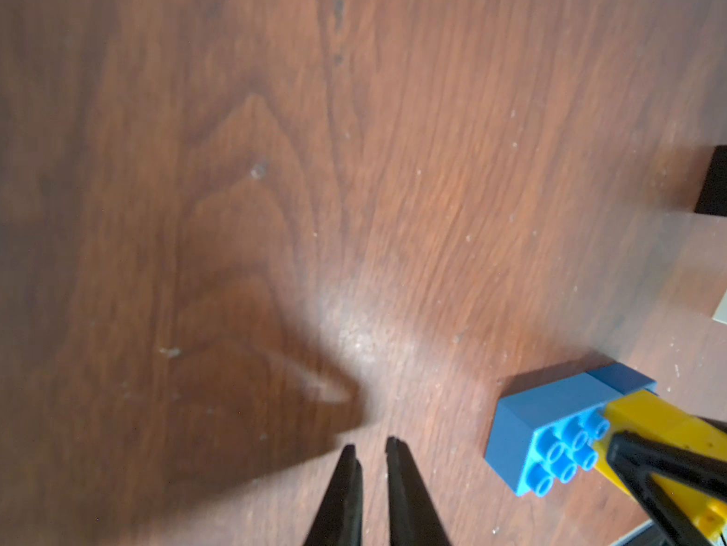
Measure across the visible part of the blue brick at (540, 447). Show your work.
Actual size: about 5.4 cm
Edges: (522, 495), (568, 378)
Apparent size = sqrt((568 - 522)^2 + (495 - 378)^2) = 126 px
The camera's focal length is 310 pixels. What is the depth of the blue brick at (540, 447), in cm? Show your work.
Depth = focal length * actual size / apparent size = 310 * 5.4 / 126 = 13.3 cm
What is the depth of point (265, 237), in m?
0.07
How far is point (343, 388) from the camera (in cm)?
9.4
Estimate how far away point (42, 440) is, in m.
0.06
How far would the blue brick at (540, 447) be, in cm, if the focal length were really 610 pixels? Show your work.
Depth = focal length * actual size / apparent size = 610 * 5.4 / 126 = 26.1 cm
